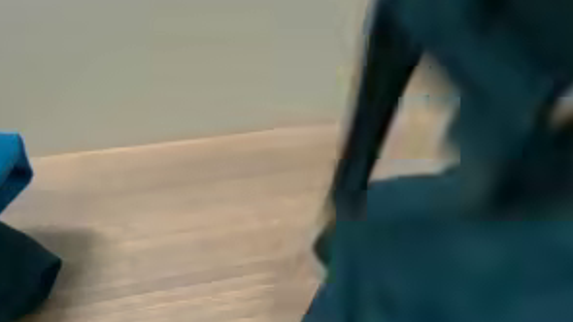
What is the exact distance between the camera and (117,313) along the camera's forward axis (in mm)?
385

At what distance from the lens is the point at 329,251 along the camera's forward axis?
0.420 m

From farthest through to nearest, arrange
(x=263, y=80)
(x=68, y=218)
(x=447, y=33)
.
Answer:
(x=263, y=80) → (x=68, y=218) → (x=447, y=33)

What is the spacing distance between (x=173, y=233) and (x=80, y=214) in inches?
3.57

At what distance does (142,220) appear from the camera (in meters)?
0.484

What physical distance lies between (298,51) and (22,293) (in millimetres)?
340

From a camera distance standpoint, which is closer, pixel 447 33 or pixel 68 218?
pixel 447 33

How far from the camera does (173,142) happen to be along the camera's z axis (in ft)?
2.027

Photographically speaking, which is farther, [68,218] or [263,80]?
[263,80]

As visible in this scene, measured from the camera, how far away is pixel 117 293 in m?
0.401

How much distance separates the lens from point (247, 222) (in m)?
0.471

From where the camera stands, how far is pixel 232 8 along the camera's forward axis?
57.3cm

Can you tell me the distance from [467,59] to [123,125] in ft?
1.685

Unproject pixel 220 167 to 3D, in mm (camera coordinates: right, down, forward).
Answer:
(-59, 6, 557)

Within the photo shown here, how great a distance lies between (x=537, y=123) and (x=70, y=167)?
51.4 centimetres

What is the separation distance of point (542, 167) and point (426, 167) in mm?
399

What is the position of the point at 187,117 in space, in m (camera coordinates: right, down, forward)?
(-0.097, -0.042, 0.616)

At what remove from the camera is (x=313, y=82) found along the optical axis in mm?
617

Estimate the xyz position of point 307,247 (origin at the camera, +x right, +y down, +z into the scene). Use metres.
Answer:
(0.015, 0.060, 0.436)

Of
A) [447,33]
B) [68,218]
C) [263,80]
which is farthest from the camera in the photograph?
[263,80]

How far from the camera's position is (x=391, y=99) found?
0.161 meters

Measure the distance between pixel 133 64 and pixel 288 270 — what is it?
274 mm
